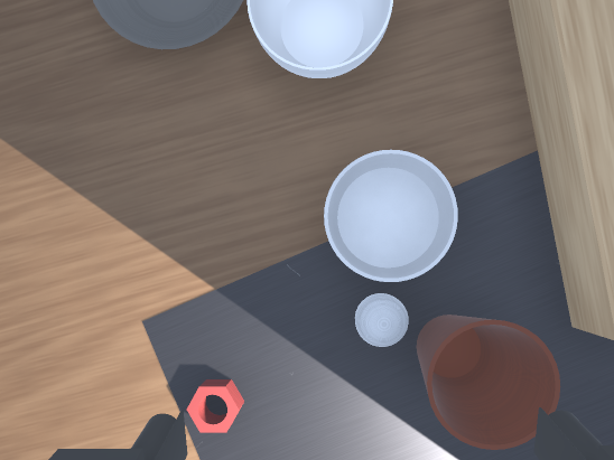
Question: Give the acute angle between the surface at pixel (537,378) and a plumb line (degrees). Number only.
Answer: 7

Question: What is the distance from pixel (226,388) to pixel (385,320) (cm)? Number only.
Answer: 14

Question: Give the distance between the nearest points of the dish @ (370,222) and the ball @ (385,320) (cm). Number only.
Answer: 1

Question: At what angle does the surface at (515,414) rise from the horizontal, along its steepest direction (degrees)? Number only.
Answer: 83

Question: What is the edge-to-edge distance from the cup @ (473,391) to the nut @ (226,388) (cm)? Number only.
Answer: 15

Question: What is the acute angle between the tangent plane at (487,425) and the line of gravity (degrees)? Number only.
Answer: 7

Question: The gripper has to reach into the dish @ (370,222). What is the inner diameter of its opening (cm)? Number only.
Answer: 10

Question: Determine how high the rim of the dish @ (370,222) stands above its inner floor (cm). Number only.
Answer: 2

